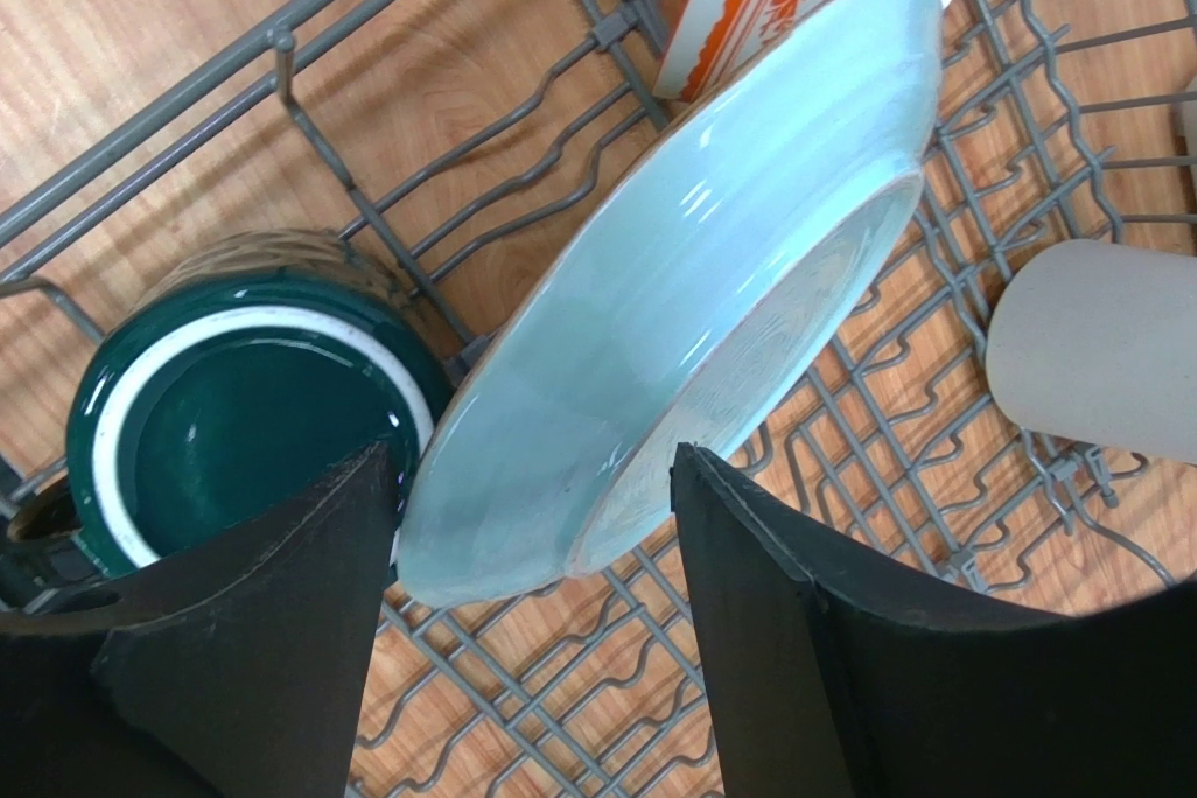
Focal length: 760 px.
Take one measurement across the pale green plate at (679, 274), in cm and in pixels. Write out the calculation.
Real size ≈ 15.9 cm
Edges: (437, 608), (941, 3)
Size in the image = √((941 − 437)² + (608 − 3)²) = 787 px
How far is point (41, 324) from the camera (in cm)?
22.3
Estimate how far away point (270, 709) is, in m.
0.081
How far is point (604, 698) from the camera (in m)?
0.316
